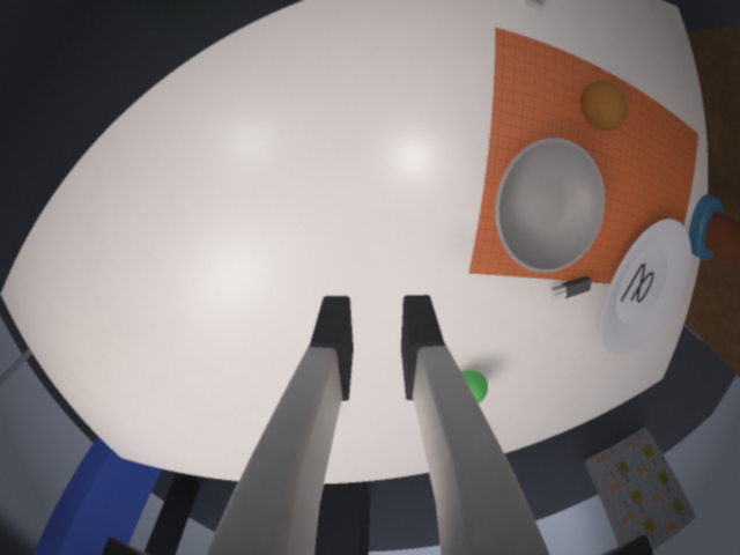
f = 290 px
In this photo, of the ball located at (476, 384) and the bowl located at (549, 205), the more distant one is the ball.
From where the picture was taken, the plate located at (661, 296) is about 9.4 inches away.
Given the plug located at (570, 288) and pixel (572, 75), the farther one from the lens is the plug located at (570, 288).
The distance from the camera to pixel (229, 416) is 13.6 inches.
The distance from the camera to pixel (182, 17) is 20.8 inches.
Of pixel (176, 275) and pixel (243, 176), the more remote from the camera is pixel (176, 275).
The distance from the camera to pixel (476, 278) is 9.6 inches.
